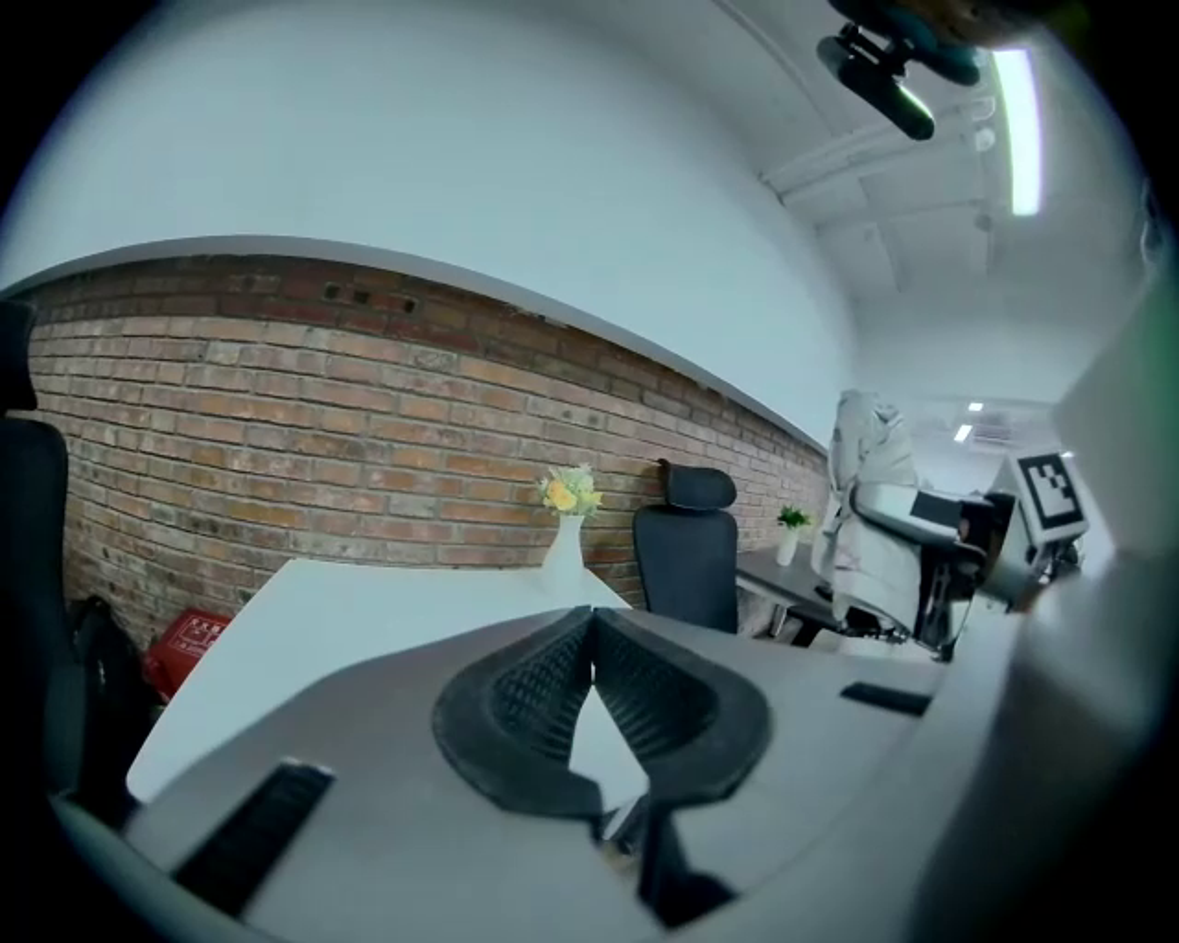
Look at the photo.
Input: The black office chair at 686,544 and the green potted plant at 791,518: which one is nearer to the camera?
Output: Pretty sure it's the black office chair.
